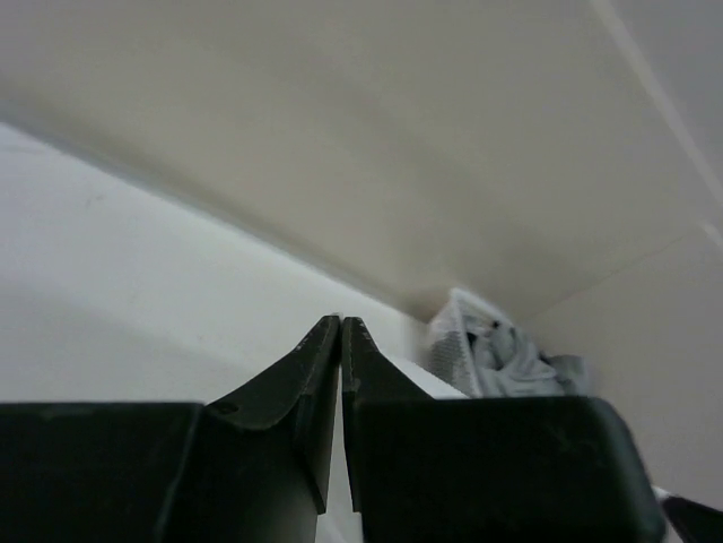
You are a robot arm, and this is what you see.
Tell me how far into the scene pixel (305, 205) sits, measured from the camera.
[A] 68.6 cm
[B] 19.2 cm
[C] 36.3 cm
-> [A] 68.6 cm
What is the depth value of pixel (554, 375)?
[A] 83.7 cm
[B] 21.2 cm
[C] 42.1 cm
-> [A] 83.7 cm
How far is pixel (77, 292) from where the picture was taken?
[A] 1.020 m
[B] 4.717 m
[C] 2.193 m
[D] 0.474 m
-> [D] 0.474 m
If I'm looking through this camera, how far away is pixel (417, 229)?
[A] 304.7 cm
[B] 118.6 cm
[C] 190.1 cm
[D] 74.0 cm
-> [D] 74.0 cm
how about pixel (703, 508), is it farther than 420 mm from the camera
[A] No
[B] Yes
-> [A] No
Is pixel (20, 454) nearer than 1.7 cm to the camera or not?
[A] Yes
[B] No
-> [B] No
